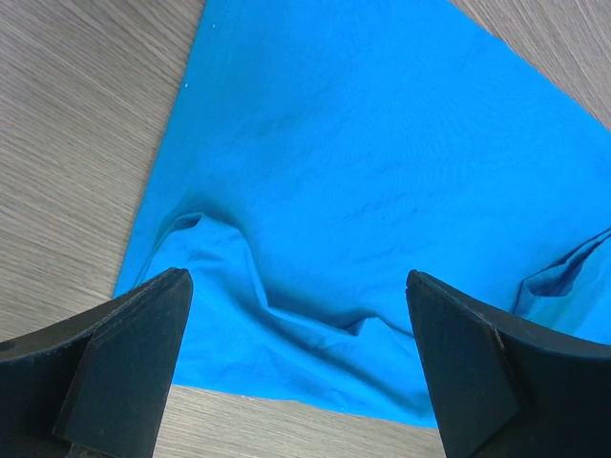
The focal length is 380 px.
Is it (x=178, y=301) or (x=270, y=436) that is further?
(x=270, y=436)

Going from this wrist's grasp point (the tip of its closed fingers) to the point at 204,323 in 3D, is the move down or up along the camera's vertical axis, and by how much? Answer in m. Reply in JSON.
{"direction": "down", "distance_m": 0.049}

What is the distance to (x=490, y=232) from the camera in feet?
1.087

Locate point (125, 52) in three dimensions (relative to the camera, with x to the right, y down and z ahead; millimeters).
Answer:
(-98, -96, 201)

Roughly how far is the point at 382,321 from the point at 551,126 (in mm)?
218

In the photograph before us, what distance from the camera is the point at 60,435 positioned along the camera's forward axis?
70mm

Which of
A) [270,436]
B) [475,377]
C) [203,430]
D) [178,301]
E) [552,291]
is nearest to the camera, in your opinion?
[475,377]

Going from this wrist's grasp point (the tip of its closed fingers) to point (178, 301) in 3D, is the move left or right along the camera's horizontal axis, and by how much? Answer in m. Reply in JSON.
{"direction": "left", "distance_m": 0.042}

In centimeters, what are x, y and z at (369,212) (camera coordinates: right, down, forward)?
(4.8, -1.4, 28.3)

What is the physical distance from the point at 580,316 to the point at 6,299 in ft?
1.714

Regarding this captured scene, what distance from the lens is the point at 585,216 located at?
36.6 cm

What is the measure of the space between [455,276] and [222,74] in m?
0.253

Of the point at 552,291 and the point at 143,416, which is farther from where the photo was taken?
the point at 552,291

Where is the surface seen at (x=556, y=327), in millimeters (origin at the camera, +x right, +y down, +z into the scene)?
(269, 104, 400)

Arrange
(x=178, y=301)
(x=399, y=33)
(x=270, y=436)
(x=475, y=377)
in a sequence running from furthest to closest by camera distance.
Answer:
(x=270, y=436), (x=399, y=33), (x=178, y=301), (x=475, y=377)

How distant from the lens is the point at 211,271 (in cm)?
25.5

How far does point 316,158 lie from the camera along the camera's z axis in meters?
0.255

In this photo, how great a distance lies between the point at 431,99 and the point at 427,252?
0.122 meters

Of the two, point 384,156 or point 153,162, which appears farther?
point 384,156

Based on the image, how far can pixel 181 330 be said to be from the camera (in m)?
0.137

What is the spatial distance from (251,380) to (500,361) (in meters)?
0.253

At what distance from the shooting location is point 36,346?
71 millimetres

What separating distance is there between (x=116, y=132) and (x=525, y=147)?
309 mm

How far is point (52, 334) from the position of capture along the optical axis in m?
0.081

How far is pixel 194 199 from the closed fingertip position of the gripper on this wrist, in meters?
0.118

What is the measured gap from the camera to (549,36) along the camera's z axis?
28.5cm

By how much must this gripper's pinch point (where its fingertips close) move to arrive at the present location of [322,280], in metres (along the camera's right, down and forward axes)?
(0.016, 0.020, 0.142)
